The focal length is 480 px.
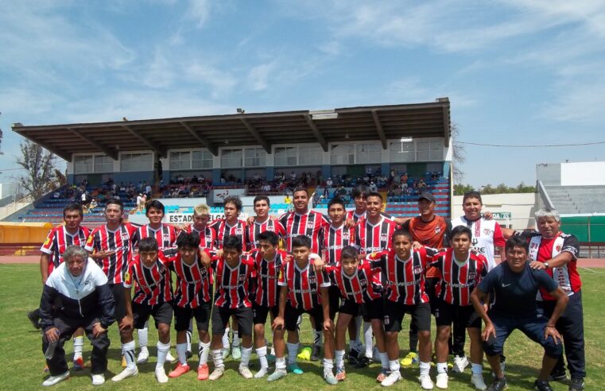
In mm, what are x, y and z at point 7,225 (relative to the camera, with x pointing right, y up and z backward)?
(-17490, -1768, -28188)

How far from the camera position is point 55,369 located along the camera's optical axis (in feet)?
17.6

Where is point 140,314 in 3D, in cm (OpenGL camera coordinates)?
(-201, -147, -589)

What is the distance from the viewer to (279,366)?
5.51 metres

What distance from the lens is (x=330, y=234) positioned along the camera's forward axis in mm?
6305

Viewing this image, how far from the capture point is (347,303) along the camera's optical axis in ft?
18.6

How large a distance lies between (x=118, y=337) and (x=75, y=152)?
32.4 meters

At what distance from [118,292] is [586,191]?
3780 centimetres

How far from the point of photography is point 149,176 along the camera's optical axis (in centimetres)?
3509

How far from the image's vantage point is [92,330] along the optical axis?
5574mm

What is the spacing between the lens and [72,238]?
6273 mm

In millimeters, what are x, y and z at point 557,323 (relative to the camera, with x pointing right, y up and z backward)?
(2861, -1439, -5328)

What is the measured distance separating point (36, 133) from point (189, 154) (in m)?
10.2

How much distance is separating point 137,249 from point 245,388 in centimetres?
249

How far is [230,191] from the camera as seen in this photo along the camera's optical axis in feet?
103

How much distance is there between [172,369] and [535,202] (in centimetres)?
3568

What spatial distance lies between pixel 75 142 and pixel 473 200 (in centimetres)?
3407

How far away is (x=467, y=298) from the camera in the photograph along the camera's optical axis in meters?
5.38

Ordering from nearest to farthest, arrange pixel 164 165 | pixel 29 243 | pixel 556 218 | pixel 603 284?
1. pixel 556 218
2. pixel 603 284
3. pixel 29 243
4. pixel 164 165

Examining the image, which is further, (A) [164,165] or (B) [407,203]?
(A) [164,165]

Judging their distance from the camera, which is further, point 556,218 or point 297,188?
point 297,188

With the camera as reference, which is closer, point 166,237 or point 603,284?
point 166,237

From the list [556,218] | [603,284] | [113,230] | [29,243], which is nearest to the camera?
[556,218]
